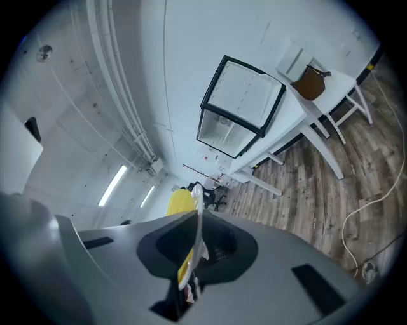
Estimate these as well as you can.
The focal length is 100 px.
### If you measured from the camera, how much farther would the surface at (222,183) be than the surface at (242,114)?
223 cm

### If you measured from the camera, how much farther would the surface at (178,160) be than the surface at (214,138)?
246 cm

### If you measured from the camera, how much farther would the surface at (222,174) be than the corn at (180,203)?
235 cm

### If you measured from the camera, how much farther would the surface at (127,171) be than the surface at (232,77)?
266 cm

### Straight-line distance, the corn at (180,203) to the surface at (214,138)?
91 cm

